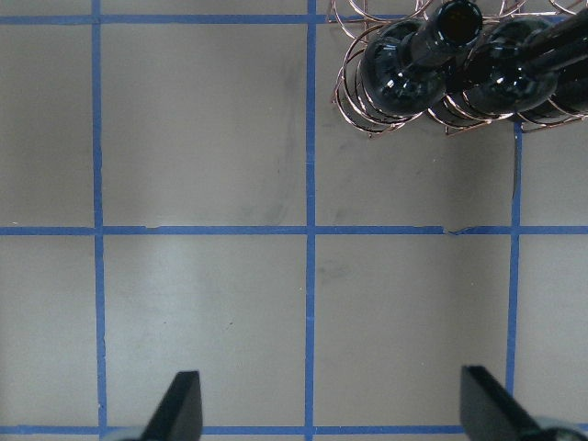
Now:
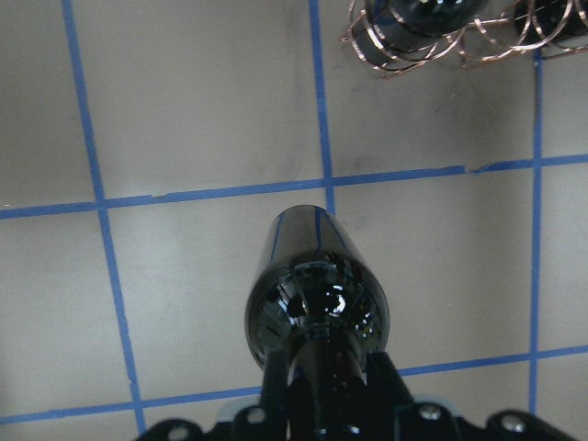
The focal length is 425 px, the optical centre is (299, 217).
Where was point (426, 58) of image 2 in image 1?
[409, 124]
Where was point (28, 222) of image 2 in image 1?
[30, 240]
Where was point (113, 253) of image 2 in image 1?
[102, 276]
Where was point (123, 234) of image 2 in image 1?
[114, 260]
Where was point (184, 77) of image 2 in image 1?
[187, 123]
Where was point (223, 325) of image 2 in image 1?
[197, 359]
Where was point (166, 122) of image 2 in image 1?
[167, 161]
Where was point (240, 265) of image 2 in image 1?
[219, 301]
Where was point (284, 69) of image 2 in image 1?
[278, 123]
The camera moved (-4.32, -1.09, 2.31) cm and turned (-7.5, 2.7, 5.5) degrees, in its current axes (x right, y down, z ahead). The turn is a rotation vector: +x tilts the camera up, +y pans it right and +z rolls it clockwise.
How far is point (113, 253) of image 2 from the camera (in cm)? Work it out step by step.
In image 1: (102, 276)
Lens distortion: small
Without the rotation = (102, 276) rotated by (7.5, -2.7, -5.5) degrees = (84, 240)
Disparity in x = 84 - 113 = -29 px
Pixels from centre = 84 - 299 = -215 px
Depth = (focal length * move right - pixels from centre * move ahead) / disparity = (425 * (-4.32) - (-215) * 2.31) / (-29) = (-1836 - (-496.65)) / (-29) = -1339.35 / (-29) = 46.2 cm
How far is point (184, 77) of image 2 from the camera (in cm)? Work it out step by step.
In image 1: (187, 123)
Lens distortion: small
Without the rotation = (187, 123) rotated by (7.5, -2.7, -5.5) degrees = (149, 74)
Disparity in x = 149 - 184 = -35 px
Pixels from centre = 149 - 299 = -150 px
Depth = (focal length * move right - pixels from centre * move ahead) / disparity = (425 * (-4.32) - (-150) * 2.31) / (-35) = (-1836 - (-346.5)) / (-35) = -1489.5 / (-35) = 42.6 cm
